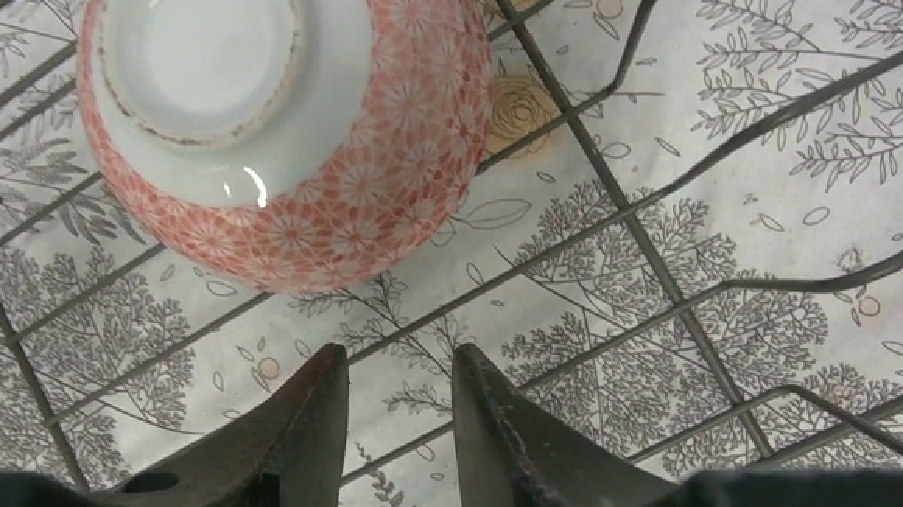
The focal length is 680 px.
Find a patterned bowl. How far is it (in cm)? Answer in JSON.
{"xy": [287, 55], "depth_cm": 13.7}
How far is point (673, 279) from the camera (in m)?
0.20
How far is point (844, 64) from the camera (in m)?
0.19
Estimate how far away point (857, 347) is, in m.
0.19
